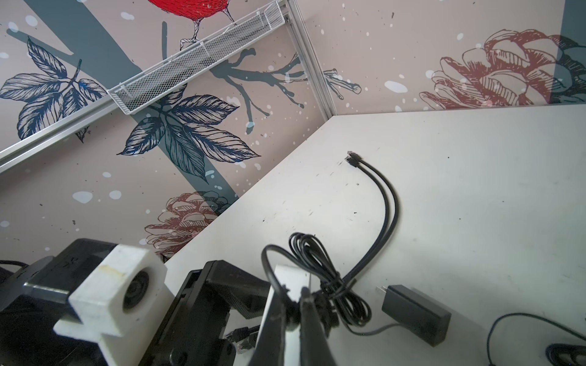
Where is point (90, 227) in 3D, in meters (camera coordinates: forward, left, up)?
(0.517, 0.508, -0.113)

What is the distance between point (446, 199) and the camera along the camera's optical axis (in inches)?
11.82

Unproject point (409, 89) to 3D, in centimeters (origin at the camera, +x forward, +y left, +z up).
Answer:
(54.1, -30.8, 22.2)

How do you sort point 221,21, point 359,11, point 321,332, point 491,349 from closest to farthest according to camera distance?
point 321,332
point 491,349
point 359,11
point 221,21

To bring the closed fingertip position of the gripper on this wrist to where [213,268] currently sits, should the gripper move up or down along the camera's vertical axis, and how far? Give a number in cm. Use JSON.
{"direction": "down", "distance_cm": 2.1}

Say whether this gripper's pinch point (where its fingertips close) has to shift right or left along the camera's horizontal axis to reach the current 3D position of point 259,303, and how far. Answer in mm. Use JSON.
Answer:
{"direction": "left", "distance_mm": 27}

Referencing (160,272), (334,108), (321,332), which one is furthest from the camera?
(334,108)

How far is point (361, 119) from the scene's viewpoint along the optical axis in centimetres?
62.5

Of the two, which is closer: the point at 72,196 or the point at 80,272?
the point at 80,272

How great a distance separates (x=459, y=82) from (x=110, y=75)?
2.607 feet

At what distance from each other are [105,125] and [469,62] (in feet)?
2.694

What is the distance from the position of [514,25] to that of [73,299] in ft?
2.009

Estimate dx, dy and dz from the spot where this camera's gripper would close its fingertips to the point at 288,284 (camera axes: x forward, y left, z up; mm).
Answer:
(7, 1, 2)

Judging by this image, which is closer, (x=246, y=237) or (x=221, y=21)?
(x=246, y=237)

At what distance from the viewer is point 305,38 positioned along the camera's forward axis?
0.679 meters

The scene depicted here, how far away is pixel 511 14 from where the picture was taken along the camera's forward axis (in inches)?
13.50

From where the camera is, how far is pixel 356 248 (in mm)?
313

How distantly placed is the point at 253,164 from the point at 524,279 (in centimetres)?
63.5

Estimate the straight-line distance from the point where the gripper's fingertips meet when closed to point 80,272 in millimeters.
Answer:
102

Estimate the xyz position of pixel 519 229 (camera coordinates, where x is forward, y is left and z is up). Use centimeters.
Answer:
(23.1, -25.6, -5.3)

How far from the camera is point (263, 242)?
42.5 cm

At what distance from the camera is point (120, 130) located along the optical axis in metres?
0.511

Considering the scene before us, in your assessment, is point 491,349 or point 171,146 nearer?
point 491,349

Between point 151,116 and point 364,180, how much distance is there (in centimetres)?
55.1

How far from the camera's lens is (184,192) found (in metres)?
0.611

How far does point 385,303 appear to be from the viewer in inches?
8.69

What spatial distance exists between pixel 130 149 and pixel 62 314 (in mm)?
549
